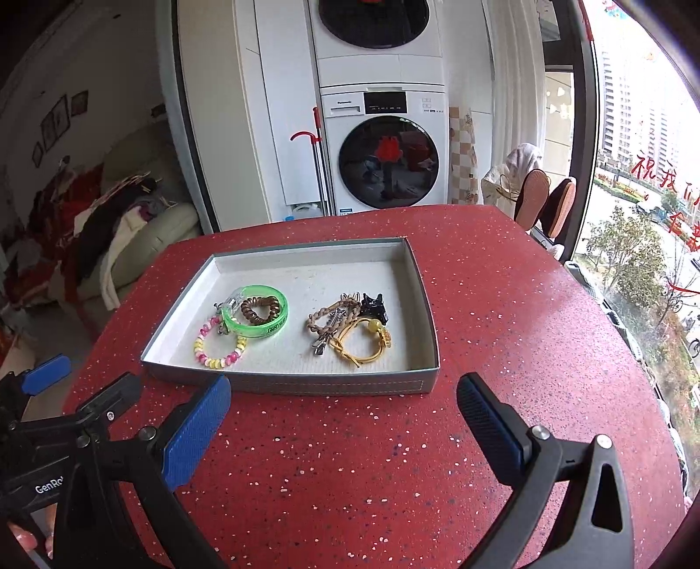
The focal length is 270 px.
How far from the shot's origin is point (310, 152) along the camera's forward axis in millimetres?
1179

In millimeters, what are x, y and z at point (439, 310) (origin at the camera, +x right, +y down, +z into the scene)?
(106, 13, 284)

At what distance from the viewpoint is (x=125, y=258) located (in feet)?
2.622

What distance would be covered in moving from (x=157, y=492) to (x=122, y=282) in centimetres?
117.9

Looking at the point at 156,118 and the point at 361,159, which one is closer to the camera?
the point at 361,159

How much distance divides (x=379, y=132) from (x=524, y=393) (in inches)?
48.35

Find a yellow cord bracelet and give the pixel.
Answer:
(365, 344)

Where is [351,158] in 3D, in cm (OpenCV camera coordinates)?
(4.5, -66.8, 116.0)

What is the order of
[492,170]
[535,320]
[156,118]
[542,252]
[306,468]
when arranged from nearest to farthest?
[306,468] < [535,320] < [542,252] < [492,170] < [156,118]

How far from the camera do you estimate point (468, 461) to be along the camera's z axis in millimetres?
156

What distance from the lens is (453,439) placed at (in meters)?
0.173

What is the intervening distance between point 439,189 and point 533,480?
1412 mm

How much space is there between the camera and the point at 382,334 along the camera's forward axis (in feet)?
0.781

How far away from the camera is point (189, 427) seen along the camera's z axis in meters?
0.070

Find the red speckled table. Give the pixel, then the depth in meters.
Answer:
[350,460], 0.172 meters

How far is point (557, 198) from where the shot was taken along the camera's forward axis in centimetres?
66.5

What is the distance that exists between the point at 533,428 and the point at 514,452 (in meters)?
0.011

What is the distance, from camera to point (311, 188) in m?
1.310

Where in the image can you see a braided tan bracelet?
(326, 322)

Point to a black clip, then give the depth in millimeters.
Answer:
(373, 305), 271 millimeters

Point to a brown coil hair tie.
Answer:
[260,307]

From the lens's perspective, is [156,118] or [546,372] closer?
[546,372]

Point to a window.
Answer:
[648,219]
